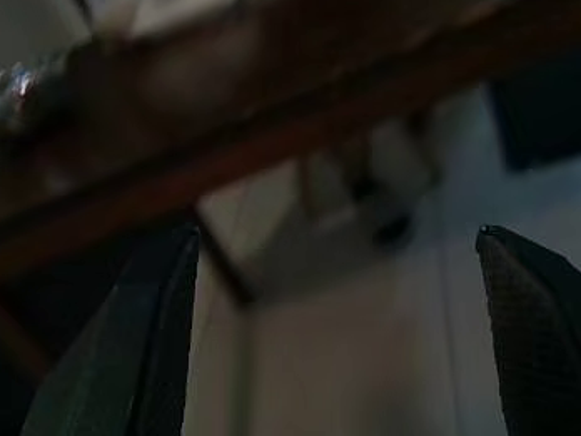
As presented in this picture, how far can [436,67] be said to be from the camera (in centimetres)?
54.3

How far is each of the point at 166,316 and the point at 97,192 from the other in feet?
1.750

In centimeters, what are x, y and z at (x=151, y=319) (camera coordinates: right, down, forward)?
(-1.7, 1.3, 8.5)

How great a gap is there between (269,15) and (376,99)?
0.290 meters

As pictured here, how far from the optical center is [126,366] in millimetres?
78

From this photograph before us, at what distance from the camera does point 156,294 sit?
88mm

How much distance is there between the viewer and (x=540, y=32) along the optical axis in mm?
528

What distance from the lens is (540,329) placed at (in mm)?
90

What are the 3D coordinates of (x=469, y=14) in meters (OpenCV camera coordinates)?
(0.140, -0.159, 0.522)

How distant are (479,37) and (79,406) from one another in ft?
1.685

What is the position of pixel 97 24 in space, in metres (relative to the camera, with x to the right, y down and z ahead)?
(-0.276, -0.276, 0.938)

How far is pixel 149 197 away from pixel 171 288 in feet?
1.720

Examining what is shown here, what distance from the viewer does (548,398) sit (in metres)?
0.087

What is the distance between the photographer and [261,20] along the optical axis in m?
0.785

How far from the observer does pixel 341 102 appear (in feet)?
1.824

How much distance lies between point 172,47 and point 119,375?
2.772 ft

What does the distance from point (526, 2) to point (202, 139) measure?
0.923 feet

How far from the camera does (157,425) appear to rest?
80 mm
